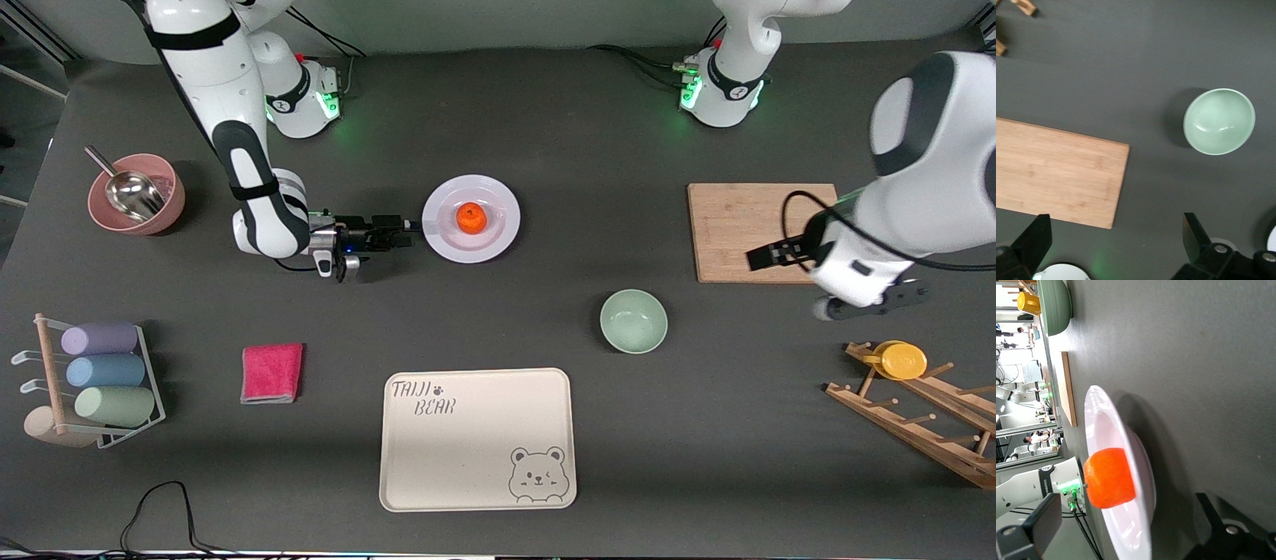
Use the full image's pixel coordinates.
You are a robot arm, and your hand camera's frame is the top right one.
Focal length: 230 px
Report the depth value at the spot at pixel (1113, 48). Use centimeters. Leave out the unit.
44.6

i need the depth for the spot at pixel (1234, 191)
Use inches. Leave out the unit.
21.8

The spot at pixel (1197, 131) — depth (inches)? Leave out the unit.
19.0

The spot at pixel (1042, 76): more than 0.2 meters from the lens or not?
yes

